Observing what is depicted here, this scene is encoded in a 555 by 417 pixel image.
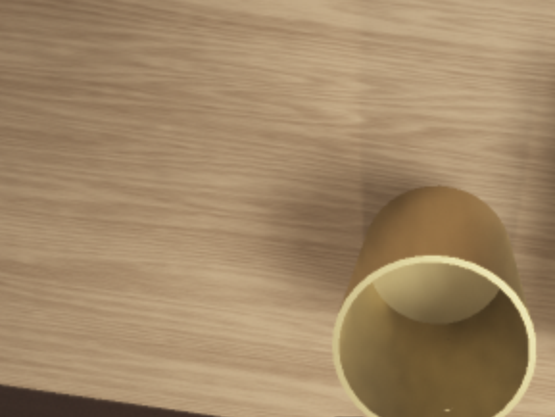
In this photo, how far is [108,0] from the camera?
0.388 metres

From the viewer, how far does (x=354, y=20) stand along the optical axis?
35.3cm

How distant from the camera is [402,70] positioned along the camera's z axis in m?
0.355

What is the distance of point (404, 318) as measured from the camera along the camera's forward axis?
1.296ft

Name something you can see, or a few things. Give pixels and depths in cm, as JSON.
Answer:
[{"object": "mug", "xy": [434, 318], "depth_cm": 39.3}]

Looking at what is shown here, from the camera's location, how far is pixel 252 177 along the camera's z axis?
399 mm
